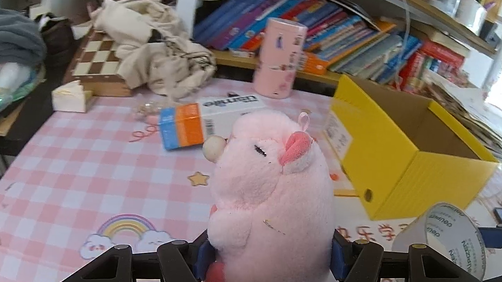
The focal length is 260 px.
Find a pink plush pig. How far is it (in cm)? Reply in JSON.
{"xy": [271, 191], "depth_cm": 10.9}
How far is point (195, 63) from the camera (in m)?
0.501
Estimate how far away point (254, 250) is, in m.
0.107
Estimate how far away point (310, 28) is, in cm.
60.3
